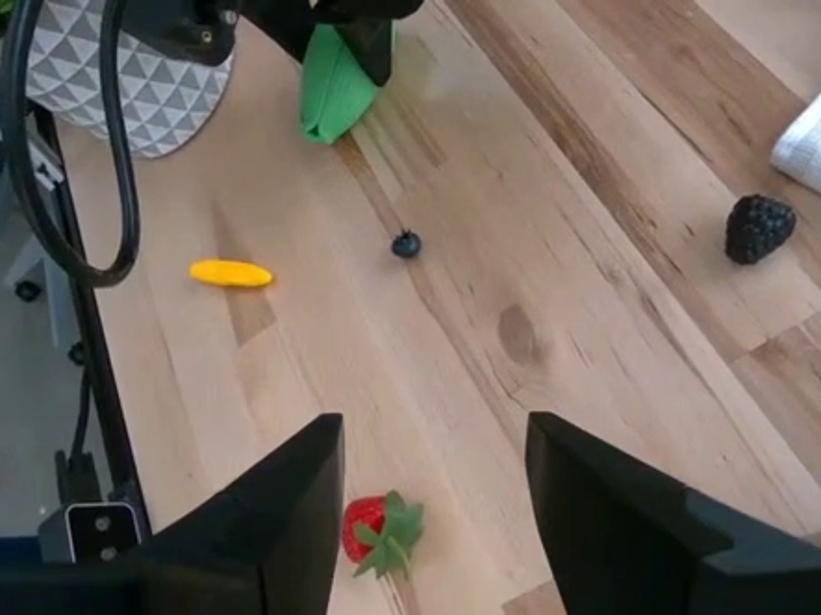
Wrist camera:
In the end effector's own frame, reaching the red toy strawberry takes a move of 13 millimetres to the left, 117 millimetres down and 126 millimetres forward.
